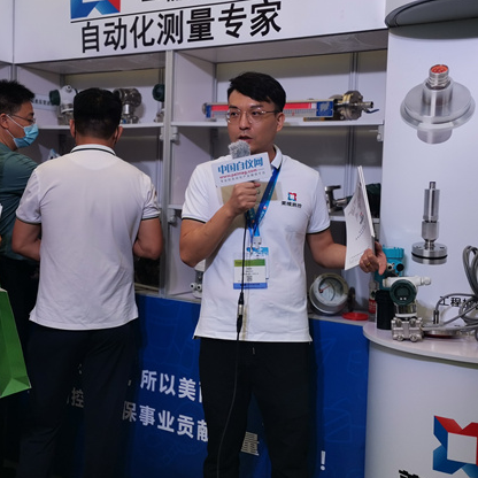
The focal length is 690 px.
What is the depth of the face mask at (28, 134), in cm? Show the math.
Endpoints: (37, 124), (17, 148)
Real span ~ 13.2 cm
Span in pixels = sqrt((37 - 17)**2 + (148 - 124)**2) = 31 px
Depth = focal length * real span / span in pixels = 690 * 13.2 / 31 = 293.8 cm
